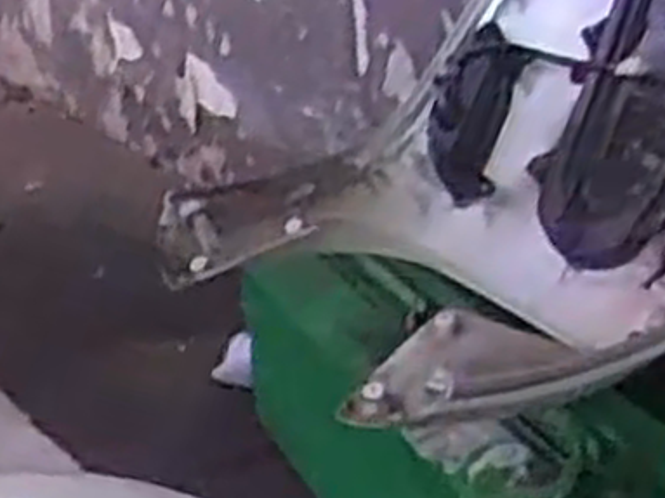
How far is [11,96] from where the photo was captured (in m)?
2.874

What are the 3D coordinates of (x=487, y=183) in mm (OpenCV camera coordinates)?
(153, -66, 1371)

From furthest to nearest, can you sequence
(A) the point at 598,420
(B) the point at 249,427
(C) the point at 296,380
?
(B) the point at 249,427, (C) the point at 296,380, (A) the point at 598,420

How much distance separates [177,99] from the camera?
2214 mm

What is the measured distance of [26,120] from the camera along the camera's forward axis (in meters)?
2.823

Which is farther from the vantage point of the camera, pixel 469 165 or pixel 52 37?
pixel 52 37

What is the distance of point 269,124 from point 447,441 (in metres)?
0.953

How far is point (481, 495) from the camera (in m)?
1.153

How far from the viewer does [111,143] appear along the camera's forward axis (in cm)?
247.0

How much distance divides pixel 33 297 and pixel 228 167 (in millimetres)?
408

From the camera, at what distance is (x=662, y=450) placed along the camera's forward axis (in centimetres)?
117.9

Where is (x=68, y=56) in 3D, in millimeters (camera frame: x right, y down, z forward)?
(-479, -351, 2422)

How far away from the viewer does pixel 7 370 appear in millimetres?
1769

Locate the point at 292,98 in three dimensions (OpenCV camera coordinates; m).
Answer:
(-0.059, -0.221, 1.981)

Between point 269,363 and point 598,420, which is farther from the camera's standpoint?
point 269,363

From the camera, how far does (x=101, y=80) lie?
7.958ft

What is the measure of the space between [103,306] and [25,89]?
3.731ft

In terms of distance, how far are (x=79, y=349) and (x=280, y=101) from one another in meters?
0.488

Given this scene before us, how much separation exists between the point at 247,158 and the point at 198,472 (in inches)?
24.17

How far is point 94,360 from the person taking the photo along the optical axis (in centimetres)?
178.6

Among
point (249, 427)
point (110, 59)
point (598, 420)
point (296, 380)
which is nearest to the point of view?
point (598, 420)

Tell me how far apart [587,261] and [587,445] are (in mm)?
203

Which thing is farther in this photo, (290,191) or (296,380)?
(296,380)
